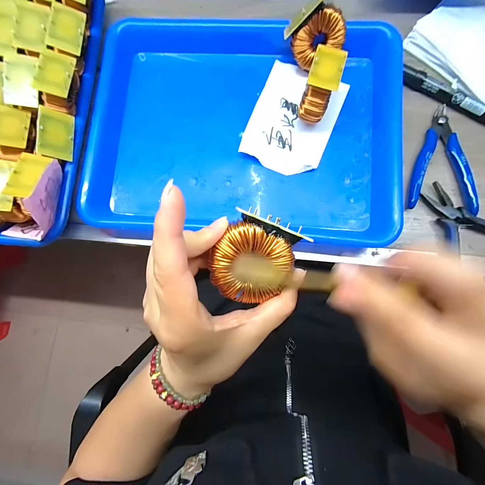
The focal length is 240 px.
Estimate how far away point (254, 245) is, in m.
0.15
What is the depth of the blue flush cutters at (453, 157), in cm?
26.1
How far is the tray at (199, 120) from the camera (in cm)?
27.8
